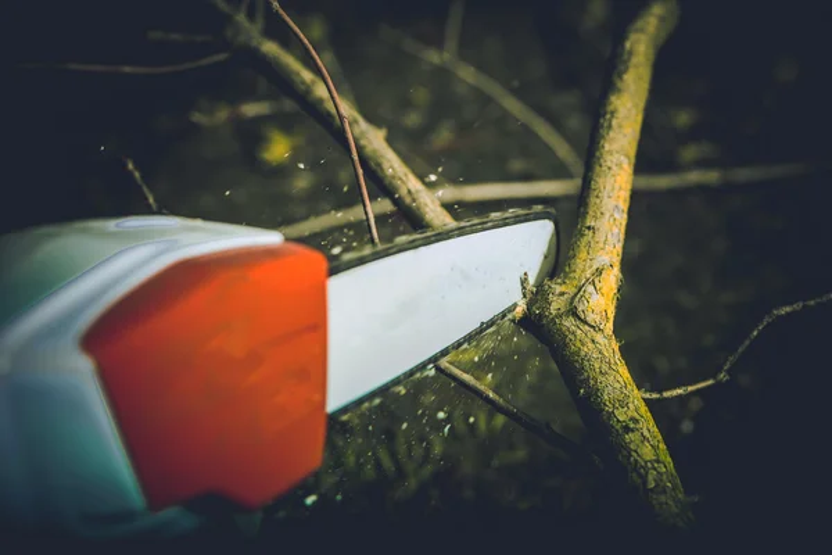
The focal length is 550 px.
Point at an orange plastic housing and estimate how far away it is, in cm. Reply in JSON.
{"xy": [221, 373], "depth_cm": 22.6}
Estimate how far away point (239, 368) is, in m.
0.228
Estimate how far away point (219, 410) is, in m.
0.228
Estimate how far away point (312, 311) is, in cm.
24.3
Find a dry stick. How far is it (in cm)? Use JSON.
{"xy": [555, 193], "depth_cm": 67.4}
